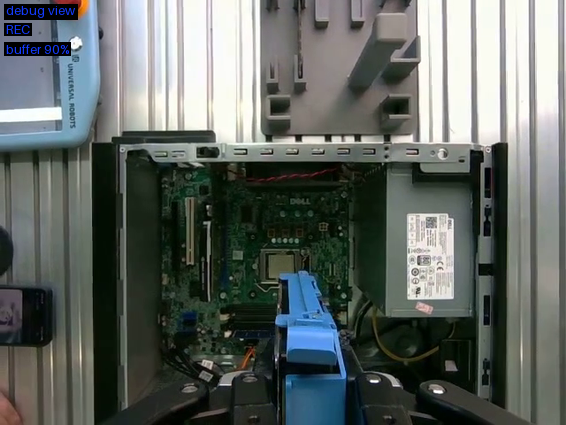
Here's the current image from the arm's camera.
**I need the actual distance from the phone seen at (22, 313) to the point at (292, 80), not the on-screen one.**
That's roughly 0.472 meters.

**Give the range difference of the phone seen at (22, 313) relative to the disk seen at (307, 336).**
0.334 meters more distance.

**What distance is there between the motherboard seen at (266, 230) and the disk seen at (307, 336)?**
I get 0.330 meters.

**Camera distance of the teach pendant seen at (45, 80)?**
It's about 0.440 meters away.

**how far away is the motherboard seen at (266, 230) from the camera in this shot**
It's 0.453 meters away.

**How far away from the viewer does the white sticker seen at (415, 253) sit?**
The white sticker seen at (415, 253) sits about 0.313 meters away.

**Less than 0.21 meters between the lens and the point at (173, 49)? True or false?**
False.

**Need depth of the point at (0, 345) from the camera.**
About 0.463 meters from the camera.

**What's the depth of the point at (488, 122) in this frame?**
Around 0.469 meters.

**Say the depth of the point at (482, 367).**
About 0.304 meters.

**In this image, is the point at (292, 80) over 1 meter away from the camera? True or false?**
False.

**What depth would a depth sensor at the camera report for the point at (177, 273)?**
The camera is 0.454 meters from the point at (177, 273).

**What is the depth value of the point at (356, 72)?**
Around 0.424 meters.

